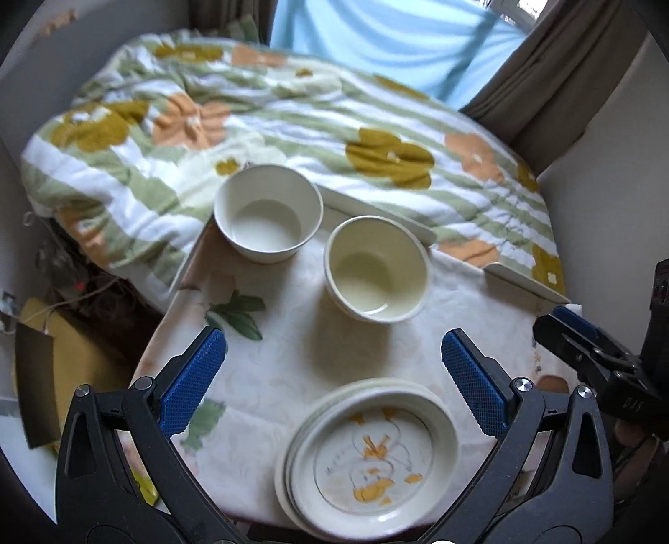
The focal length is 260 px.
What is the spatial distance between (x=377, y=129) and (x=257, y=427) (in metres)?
0.824

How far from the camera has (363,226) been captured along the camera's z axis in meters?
0.282

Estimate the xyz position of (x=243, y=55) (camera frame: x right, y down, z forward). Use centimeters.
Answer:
(-37.6, -83.7, 77.2)

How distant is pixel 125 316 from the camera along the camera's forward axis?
75.8 cm

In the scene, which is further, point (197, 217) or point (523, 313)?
point (197, 217)

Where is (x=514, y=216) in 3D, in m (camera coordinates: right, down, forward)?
(0.688, -0.155, 0.794)

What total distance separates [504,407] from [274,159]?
0.644 meters

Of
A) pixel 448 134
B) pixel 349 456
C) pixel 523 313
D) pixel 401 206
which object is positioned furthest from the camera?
pixel 448 134

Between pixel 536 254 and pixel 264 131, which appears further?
pixel 536 254

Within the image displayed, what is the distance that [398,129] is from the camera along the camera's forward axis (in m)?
0.786

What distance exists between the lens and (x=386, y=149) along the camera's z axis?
0.717 metres

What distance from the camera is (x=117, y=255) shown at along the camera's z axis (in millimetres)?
386

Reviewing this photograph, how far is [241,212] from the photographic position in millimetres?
286

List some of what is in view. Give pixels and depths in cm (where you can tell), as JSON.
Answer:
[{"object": "flowered quilt", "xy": [293, 121], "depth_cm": 67.3}, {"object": "brown box", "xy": [50, 347]}, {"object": "white bowl", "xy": [268, 214], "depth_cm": 30.3}, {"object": "cream bowl", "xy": [376, 270], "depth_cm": 31.0}, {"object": "cloth-covered table", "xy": [289, 360], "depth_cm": 24.9}]

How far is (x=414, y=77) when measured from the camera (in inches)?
41.54

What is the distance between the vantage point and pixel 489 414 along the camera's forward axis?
2.52 inches

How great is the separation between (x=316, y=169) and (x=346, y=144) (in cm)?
14.5

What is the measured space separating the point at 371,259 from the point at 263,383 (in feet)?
0.618
